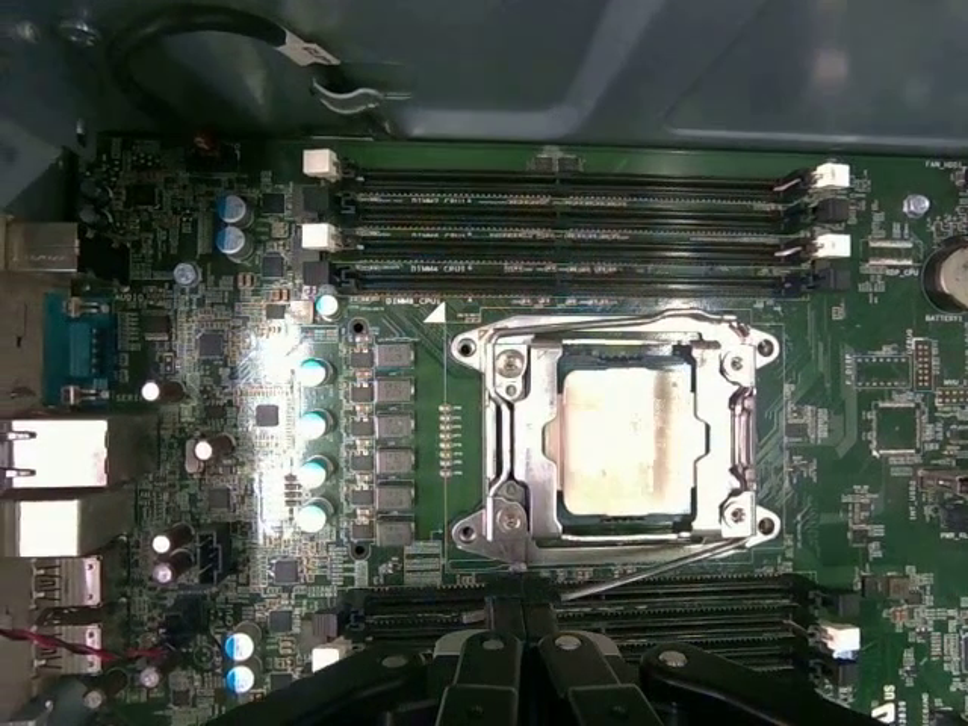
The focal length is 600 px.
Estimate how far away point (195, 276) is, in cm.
17.5
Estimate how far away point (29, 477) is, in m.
0.144
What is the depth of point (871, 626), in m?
0.193
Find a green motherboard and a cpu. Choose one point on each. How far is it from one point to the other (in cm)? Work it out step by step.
Green motherboard: pixel (410, 244), depth ≈ 17.9 cm
Cpu: pixel (634, 439), depth ≈ 17.9 cm
Difference in the image plane ≈ 8.9 cm
Depth difference = 17.9 − 17.9 = 0.0 cm
Total distance = √(difference in the image plane² + depth difference²) = √(8.9² + 0.0²) = 8.9 cm
